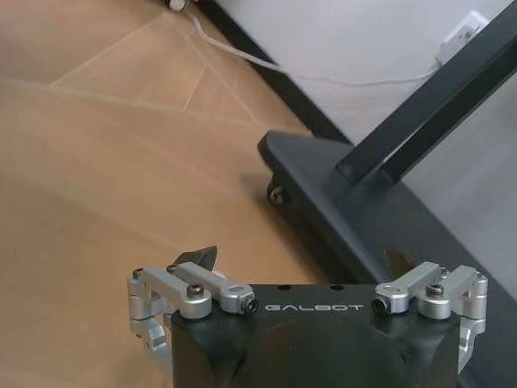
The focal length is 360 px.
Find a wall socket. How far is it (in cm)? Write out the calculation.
Position in the image: (474, 23)
Edge pixels: (437, 60), (482, 15)
Span in the image = sqrt((482 - 437)^2 + (60 - 15)^2) = 64 px
Actual span ≈ 12.5 cm
Depth = focal length * actual span / span in the image = 360 * 12.5 / 64 = 70.3 cm
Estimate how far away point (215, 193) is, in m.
0.45
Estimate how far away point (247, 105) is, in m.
0.77
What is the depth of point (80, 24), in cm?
54.2
